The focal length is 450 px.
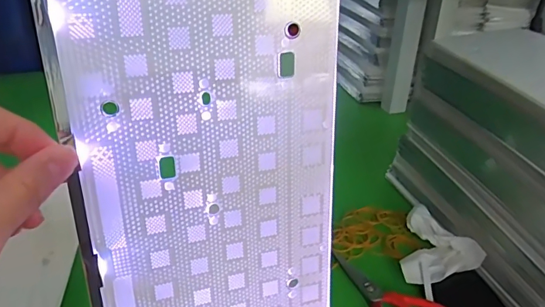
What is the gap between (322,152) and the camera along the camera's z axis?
9.13 inches

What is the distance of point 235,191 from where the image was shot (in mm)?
224

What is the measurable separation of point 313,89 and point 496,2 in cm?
98.4

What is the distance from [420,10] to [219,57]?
76.9 cm

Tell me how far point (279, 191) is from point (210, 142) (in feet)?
0.150

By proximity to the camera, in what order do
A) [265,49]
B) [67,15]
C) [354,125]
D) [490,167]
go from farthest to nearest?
[354,125] > [490,167] > [265,49] > [67,15]

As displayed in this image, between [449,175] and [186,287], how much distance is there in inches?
17.28

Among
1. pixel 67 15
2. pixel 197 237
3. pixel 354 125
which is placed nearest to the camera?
pixel 67 15

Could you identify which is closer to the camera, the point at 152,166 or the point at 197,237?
the point at 152,166

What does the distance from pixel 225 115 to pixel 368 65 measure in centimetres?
84.6

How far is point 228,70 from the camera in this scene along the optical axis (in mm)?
202

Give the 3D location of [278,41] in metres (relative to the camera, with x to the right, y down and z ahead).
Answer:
(0.003, -0.051, 0.204)

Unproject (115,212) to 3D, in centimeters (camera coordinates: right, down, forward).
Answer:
(-7.2, 2.7, 20.6)

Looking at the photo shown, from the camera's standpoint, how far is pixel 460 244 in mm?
566

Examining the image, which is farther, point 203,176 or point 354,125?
point 354,125

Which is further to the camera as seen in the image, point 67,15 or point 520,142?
point 520,142

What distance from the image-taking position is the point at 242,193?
0.226 m

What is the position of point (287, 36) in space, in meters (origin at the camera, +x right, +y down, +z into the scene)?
(0.007, -0.053, 0.204)

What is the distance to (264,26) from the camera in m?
0.200

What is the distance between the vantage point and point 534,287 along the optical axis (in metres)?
0.464

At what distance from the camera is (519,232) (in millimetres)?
466

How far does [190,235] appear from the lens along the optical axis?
0.224m

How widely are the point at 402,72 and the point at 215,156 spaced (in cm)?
78.5
